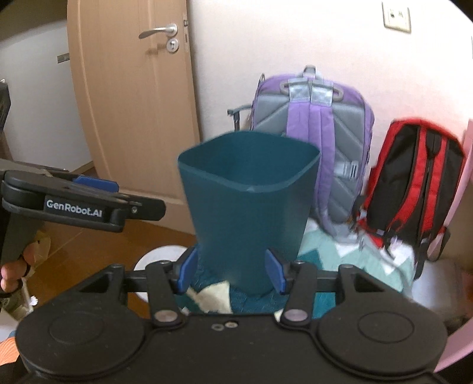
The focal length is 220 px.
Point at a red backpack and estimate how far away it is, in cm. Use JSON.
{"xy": [414, 179], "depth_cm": 42.9}
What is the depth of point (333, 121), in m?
0.426
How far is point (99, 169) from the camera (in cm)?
118.1
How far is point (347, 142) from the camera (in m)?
0.450
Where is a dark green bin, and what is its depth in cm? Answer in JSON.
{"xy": [237, 187], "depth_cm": 29.0}
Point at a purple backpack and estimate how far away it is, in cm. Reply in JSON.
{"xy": [306, 107], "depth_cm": 45.2}
